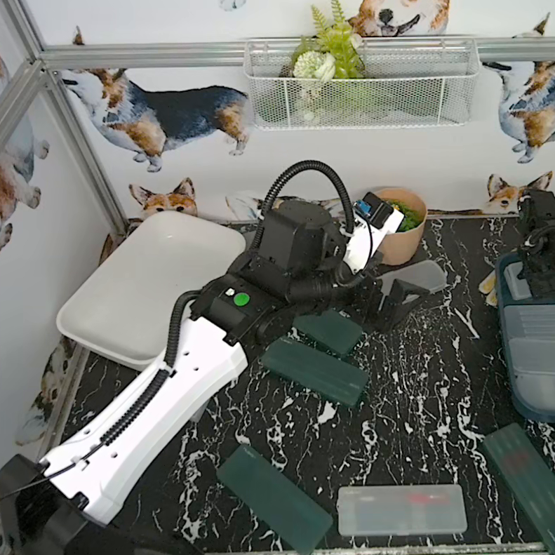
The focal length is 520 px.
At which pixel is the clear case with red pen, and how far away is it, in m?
(425, 509), 0.824 m
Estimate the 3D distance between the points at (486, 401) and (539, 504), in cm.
18.6
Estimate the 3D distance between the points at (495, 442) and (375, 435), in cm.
20.2
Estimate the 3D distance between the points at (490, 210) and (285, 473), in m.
0.773
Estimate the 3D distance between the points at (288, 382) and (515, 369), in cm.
41.4
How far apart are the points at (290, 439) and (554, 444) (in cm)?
45.5
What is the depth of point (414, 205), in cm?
114.2
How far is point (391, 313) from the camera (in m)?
0.636
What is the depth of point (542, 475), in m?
0.850
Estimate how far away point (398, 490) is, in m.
0.850
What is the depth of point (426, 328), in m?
1.052
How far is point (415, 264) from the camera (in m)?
1.140
